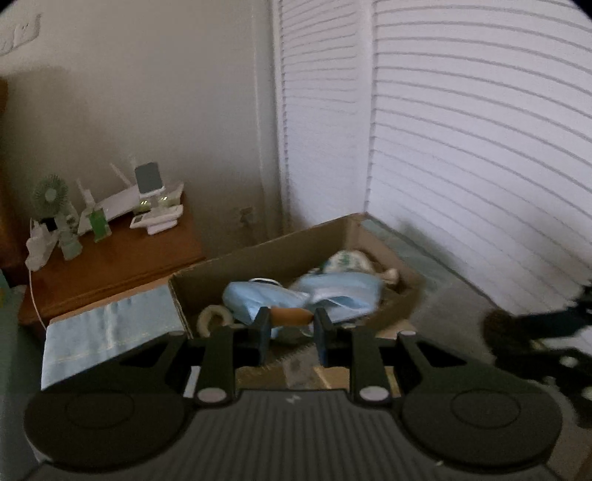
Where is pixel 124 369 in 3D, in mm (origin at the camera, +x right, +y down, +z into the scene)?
(-49, 35, 64)

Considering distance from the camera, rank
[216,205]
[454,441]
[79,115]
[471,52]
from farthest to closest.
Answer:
[216,205] → [79,115] → [471,52] → [454,441]

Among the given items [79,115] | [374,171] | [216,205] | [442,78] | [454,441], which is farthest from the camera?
[216,205]

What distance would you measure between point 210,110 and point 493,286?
0.833m

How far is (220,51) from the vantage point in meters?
0.650

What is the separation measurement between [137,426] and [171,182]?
82.0 centimetres

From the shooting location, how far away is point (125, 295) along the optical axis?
337 millimetres

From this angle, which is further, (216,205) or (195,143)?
(216,205)

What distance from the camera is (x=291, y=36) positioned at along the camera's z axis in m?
0.588

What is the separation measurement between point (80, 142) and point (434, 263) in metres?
0.914

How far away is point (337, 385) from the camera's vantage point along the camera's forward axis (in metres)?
0.176

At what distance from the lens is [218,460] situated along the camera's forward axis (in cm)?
3.9

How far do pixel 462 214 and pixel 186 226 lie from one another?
55.2cm

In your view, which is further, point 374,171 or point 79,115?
point 79,115

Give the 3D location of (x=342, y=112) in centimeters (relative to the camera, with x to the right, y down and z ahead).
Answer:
(10.7, -29.2, 53.3)

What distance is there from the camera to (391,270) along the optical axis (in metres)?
0.287

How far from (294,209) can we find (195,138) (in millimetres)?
404

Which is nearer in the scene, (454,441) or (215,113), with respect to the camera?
(454,441)

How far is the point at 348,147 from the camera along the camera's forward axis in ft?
1.826

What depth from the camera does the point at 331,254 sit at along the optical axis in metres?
0.355

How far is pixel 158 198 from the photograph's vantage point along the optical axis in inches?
25.79

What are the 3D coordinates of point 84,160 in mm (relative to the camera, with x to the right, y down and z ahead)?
(-613, -261, 610)

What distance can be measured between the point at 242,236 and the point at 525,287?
92.4cm
